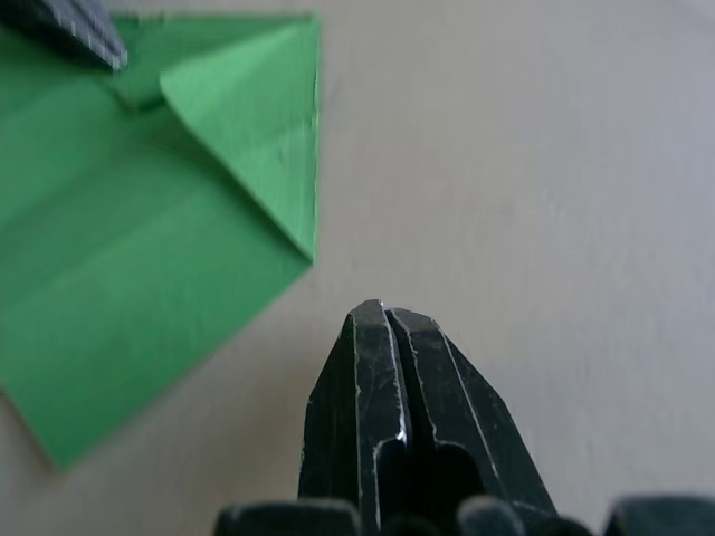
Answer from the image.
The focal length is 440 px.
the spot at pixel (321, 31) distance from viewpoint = 17 centimetres
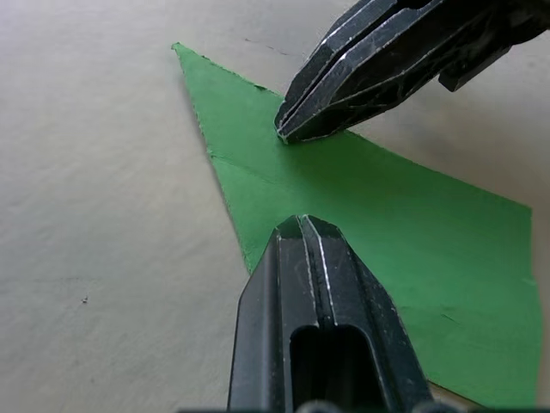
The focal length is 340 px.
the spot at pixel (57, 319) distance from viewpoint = 8 centimetres
